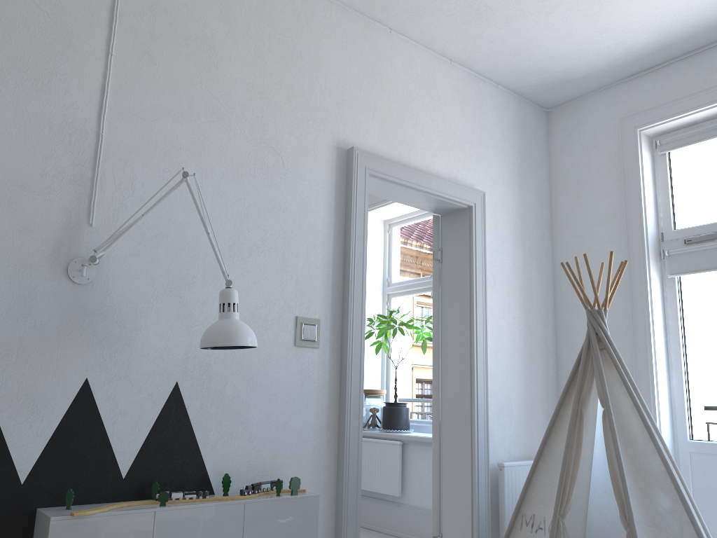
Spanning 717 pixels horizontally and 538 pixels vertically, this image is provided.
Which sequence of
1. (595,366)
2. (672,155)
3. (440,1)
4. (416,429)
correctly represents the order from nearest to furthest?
(595,366)
(440,1)
(672,155)
(416,429)

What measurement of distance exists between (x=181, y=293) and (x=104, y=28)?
1.03 meters

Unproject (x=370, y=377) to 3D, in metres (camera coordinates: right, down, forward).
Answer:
(0.10, 0.91, 5.45)

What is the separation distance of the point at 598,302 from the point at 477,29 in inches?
61.3

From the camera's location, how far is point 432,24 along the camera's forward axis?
10.7 ft

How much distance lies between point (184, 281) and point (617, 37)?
2.60m

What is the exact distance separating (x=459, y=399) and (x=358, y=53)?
1868mm

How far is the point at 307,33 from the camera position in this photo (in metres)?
2.93

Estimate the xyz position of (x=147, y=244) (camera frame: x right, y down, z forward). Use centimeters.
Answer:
(-78, -11, 231)

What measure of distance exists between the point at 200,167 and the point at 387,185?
101 centimetres

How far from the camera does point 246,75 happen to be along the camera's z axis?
2.69 metres

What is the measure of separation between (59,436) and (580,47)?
10.3 feet

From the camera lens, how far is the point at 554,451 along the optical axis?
2.84 meters

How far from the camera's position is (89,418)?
2.10 meters

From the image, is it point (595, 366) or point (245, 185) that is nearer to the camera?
point (245, 185)

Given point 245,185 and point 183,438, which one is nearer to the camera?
point 183,438

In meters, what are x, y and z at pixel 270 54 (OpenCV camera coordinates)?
(-0.39, -0.98, 2.78)

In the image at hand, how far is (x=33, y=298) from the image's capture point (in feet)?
6.70

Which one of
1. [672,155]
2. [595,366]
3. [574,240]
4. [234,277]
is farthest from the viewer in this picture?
[574,240]

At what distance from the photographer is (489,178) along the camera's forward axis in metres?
3.65

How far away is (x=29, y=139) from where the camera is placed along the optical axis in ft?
6.89

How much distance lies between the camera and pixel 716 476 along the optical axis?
3.15 meters

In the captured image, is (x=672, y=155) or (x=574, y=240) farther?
(x=574, y=240)
